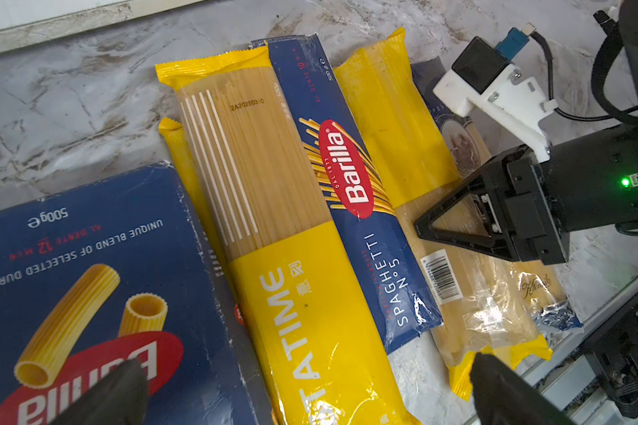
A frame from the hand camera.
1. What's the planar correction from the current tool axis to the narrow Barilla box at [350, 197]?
right by 3.2 centimetres / down by 3.9 centimetres
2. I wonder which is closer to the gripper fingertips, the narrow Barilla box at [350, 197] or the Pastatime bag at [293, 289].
the Pastatime bag
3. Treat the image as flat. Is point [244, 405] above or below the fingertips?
below
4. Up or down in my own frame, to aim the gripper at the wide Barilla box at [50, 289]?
down
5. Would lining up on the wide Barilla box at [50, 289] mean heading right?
no
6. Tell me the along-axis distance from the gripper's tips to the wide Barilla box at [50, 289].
6.7 centimetres
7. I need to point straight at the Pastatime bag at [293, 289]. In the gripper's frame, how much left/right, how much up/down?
left by 1.1 centimetres / down by 6.7 centimetres
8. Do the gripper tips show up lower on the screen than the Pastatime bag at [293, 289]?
yes
